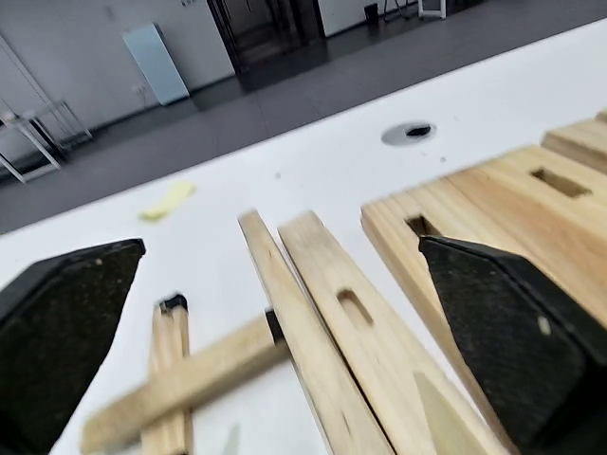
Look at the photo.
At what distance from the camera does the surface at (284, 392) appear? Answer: 17.4 centimeters.
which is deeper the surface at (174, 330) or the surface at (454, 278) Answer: The surface at (174, 330).
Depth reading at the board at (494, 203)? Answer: 20.7 centimeters.
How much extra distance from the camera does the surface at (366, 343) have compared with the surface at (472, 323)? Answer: 8.3 centimeters.
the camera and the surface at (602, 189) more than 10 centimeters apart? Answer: Yes.
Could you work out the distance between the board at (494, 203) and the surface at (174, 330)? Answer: 26.2 centimeters.
